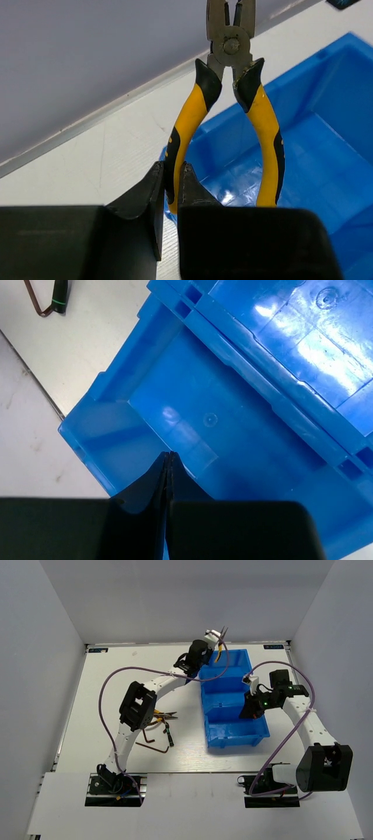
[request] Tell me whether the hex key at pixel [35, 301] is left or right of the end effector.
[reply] Left
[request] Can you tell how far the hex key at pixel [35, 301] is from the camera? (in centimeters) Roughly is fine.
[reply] Roughly 35 cm
